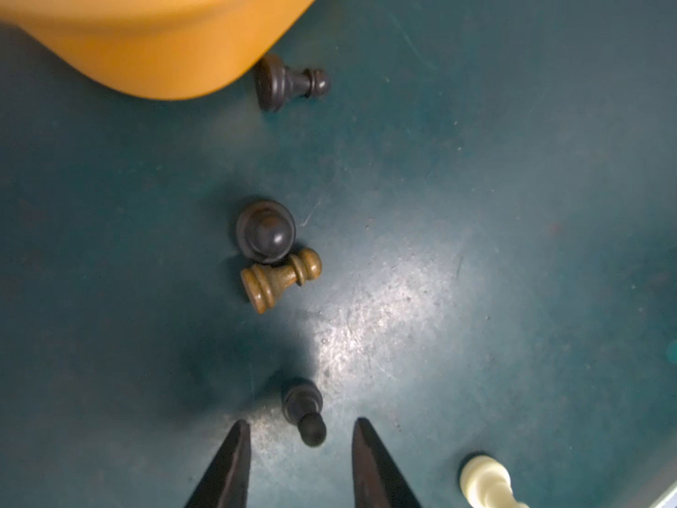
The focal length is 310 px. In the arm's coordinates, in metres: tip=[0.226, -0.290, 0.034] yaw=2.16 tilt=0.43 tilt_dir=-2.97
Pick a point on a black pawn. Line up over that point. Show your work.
Black pawn: pixel (302, 398)
Going straight down, the gripper lands at: (298, 434)
Offset right in the image ~ 0.003 m
Offset up in the image ~ 0.005 m
Image right, in the arm's axes = (cos(yaw), sin(yaw)) = (cos(2.16), sin(2.16)) = (-0.556, 0.831)
Image up, in the arm's axes = (-sin(yaw), cos(yaw)) = (-0.831, -0.556)
Move = offset right * image right + offset up * image up = 0.003 * (-0.556, 0.831) + 0.005 * (-0.831, -0.556) = (-0.006, 0.000) m
Goal = tip + move = (0.226, -0.290) + (-0.006, 0.000) = (0.220, -0.290) m
Distance to move = sqrt((-0.006)**2 + 0.000**2) = 0.006 m
Already lined up (within 0.02 m)? 0.006 < 0.02, so yes
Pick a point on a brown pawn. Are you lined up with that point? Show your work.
Brown pawn: pixel (265, 281)
Going straight down, the gripper lands at: (298, 434)
Offset right in the image ~ -0.010 m
Offset up in the image ~ 0.046 m
Image right, in the arm's axes = (cos(yaw), sin(yaw)) = (cos(2.16), sin(2.16)) = (-0.556, 0.831)
Image up, in the arm's axes = (-sin(yaw), cos(yaw)) = (-0.831, -0.556)
Move = offset right * image right + offset up * image up = -0.010 * (-0.556, 0.831) + 0.046 * (-0.831, -0.556) = (-0.033, -0.034) m
Goal = tip + move = (0.226, -0.290) + (-0.033, -0.034) = (0.193, -0.324) m
Distance to move = sqrt((-0.033)**2 + (-0.034)**2) = 0.047 m
Lined up (within 0.02 m)? 0.047 >= 0.02, so no
